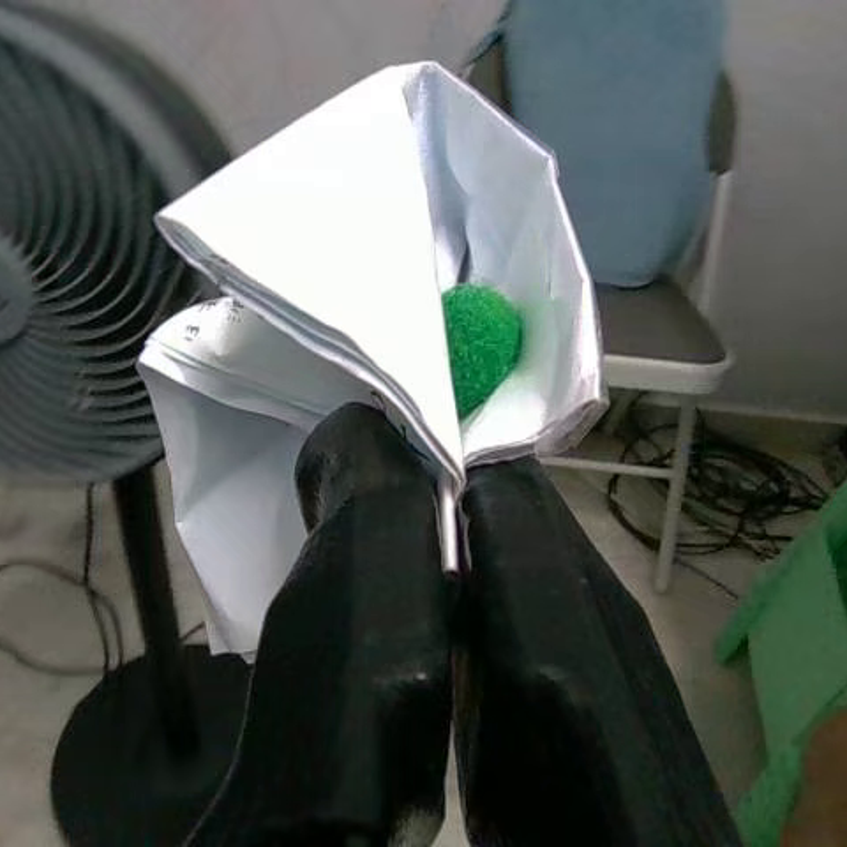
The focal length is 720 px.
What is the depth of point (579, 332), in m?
0.09
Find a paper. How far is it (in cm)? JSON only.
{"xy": [403, 189], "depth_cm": 9.7}
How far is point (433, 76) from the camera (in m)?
0.12
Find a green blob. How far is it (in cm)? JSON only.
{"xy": [482, 322], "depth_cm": 9.9}
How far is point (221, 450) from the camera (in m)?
0.12
